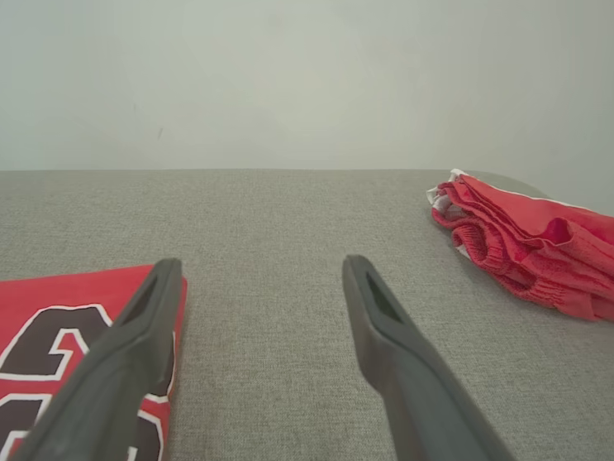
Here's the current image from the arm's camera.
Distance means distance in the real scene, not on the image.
As the crow flies, point (225, 242) to point (309, 306) is 93 mm.
The range from the camera to point (359, 47) is 581 mm.
distance from point (461, 2) to point (430, 75) is roughly 95 mm
The camera depth at point (439, 300) is 271 mm.
